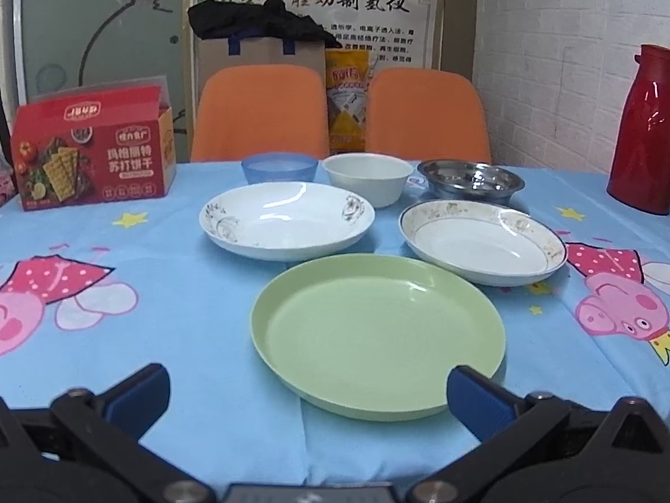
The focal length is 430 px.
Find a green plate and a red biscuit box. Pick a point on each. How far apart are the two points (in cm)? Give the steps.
Green plate: at (377, 333), depth ≈ 30.7 cm
Red biscuit box: at (94, 150), depth ≈ 50.2 cm
Gap in the image plane ≈ 39.6 cm
Depth gap = 50.2 - 30.7 = 19.5 cm
Total distance = √(gap in the image plane² + depth gap²) = √(39.6² + 19.5²) = 44.1 cm
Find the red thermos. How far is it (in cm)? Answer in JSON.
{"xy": [657, 130], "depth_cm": 51.5}
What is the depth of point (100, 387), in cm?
24.6
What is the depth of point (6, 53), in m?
1.315
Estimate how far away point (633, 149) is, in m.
0.563
